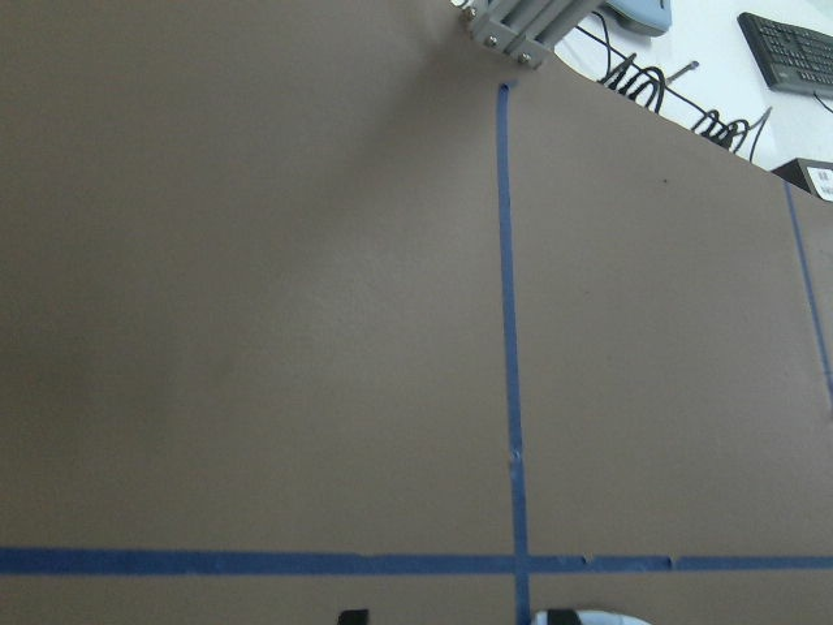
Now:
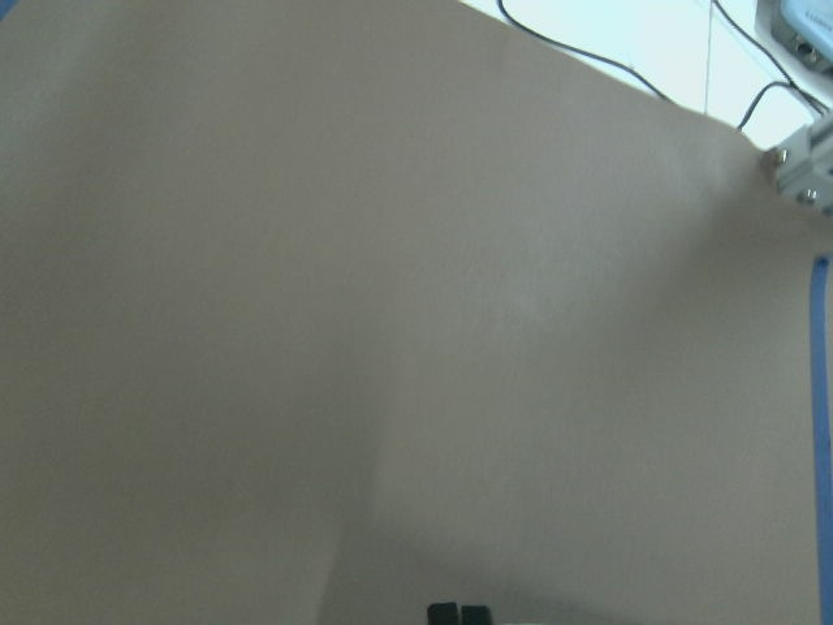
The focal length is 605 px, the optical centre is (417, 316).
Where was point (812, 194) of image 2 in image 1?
[494, 39]
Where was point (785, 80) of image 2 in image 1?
out of view
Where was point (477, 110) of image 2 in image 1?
out of view
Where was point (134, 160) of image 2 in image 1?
out of view
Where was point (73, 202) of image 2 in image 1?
out of view
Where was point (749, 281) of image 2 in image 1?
[453, 101]
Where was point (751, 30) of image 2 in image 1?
out of view
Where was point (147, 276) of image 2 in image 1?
out of view
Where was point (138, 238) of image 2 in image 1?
out of view
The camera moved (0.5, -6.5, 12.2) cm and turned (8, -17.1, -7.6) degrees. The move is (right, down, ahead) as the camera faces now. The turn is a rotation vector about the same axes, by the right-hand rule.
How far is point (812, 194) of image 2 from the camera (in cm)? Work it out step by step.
Same point in image 1: (494, 39)
Lens distortion: small
Corrected for the turn = (494, 39) rotated by (-8, 17.1, 7.6) degrees = (714, 140)
Parallax in x = 714 − 812 = -98 px
Pixels from centre = 714 − 417 = 297 px
Depth = (focal length × move right − pixels from centre × move ahead) / parallax = (605 × 0.5 − 297 × 12.2) / (-98) = (302.5 − 3623.4) / (-98) = -3320.9 / (-98) = 33.9 cm
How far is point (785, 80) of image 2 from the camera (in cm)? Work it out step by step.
Same point in image 1: out of view, so can't triangulate
Depth by eye ≈ 59.0 cm
